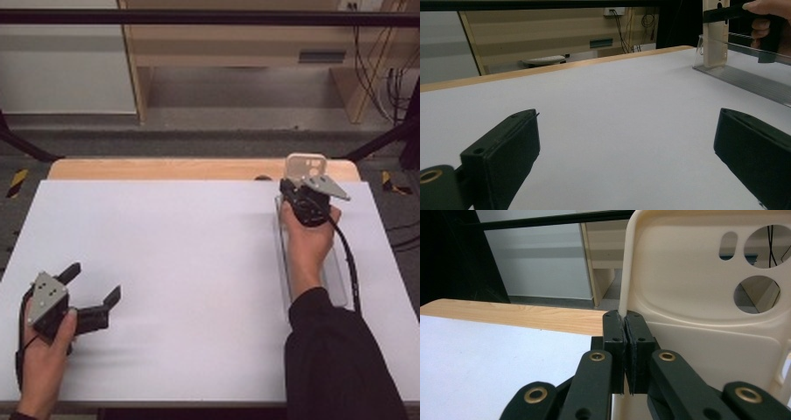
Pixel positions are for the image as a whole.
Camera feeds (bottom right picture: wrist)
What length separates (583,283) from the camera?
1.449 m

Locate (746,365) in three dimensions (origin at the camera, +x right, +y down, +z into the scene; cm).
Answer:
(8.8, 3.2, 11.8)

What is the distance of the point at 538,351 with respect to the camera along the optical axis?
0.260 metres

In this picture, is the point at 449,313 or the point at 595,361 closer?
the point at 595,361

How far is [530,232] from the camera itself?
1333 mm

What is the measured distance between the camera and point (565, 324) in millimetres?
340

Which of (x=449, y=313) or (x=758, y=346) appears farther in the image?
(x=449, y=313)

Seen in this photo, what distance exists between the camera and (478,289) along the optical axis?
1.326 m

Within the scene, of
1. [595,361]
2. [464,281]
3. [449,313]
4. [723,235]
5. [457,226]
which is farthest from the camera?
[464,281]

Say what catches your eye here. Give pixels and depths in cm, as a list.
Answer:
- case [704, 298]: 12.5 cm

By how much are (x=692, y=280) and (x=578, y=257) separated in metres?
1.295

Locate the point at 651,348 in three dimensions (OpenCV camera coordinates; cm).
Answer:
(1.9, 1.4, 7.7)

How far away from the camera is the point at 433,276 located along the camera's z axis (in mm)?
1150

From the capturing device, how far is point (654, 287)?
134 millimetres

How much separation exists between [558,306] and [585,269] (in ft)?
1.357

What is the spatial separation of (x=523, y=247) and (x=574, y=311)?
4.219ft

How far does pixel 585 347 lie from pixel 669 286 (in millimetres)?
158

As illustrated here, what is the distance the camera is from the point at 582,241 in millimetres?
1266
